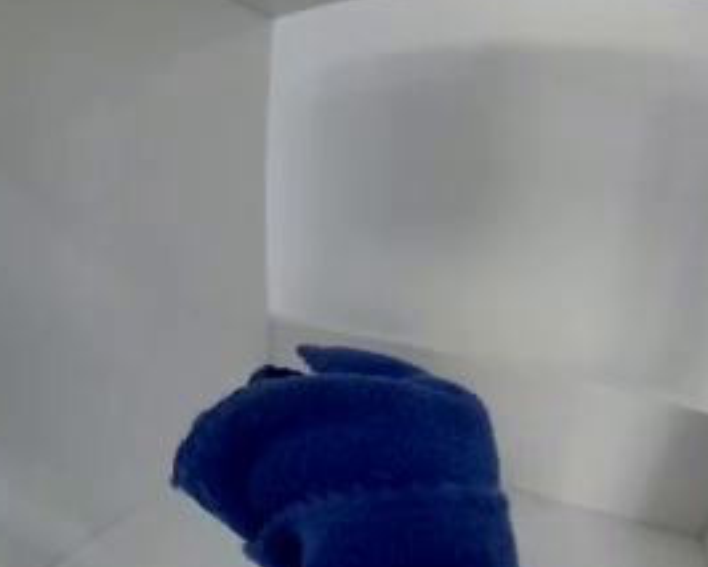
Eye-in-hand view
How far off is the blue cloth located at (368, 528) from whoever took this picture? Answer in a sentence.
The estimated depth of the blue cloth located at (368, 528) from the camera is 6.4 centimeters.
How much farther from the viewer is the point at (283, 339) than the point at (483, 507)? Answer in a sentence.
The front-to-back separation from the point at (483, 507) back to the point at (283, 339) is 16.4 centimeters.
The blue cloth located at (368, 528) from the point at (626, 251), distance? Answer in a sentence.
Measured in 3D, the distance from the blue cloth located at (368, 528) to the point at (626, 251) is 17.0 centimeters.
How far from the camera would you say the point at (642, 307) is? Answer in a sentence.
From where the picture was taken, the point at (642, 307) is about 15.9 centimeters away.
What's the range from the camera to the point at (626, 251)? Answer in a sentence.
The camera is separated from the point at (626, 251) by 16.4 centimeters.
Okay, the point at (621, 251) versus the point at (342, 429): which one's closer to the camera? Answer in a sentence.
Of the point at (621, 251) and the point at (342, 429), the one in front from the camera's view is the point at (342, 429).
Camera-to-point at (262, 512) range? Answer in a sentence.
The z-distance from the camera to the point at (262, 512) is 7.5 centimeters.
